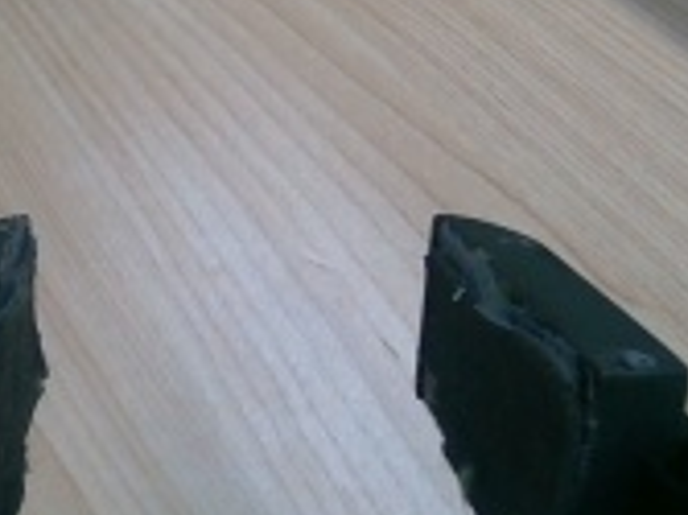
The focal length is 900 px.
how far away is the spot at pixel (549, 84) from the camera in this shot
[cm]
About 23.2 cm.
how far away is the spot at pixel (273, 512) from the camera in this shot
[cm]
About 17.0 cm.
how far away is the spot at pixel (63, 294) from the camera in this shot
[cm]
About 19.3 cm.
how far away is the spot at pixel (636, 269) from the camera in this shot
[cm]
About 20.4 cm.
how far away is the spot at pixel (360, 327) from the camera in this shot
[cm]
About 19.3 cm.
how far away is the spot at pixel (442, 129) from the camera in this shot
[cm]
About 22.3 cm.
